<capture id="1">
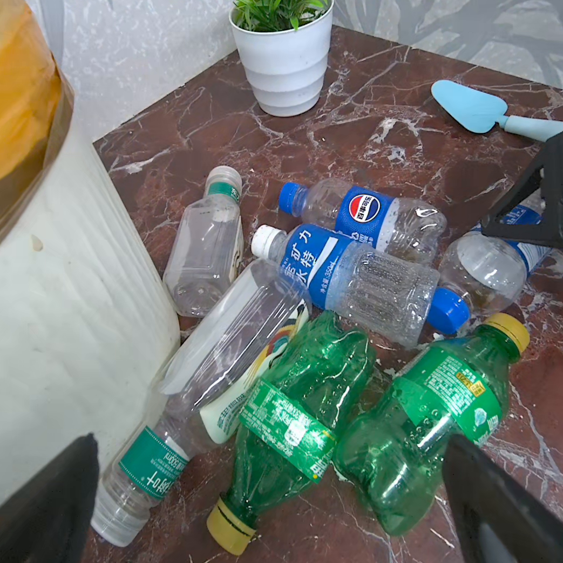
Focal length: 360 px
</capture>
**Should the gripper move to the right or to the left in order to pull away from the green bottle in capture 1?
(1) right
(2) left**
2

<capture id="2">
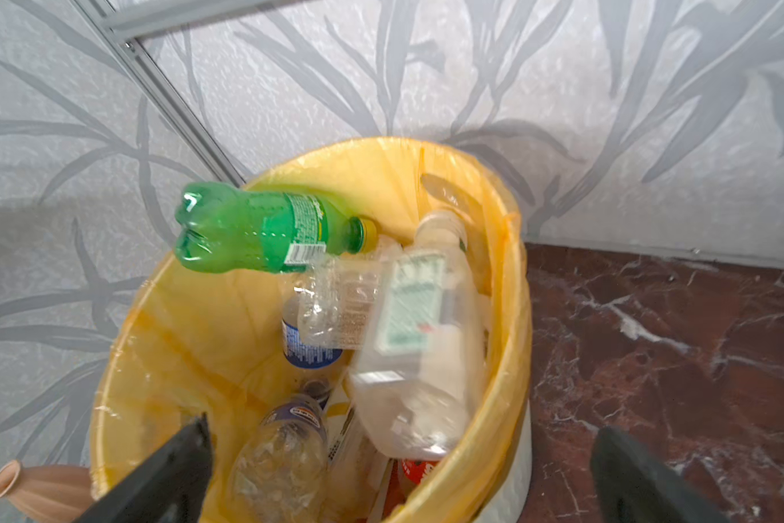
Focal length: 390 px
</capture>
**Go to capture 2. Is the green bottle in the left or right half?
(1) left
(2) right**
1

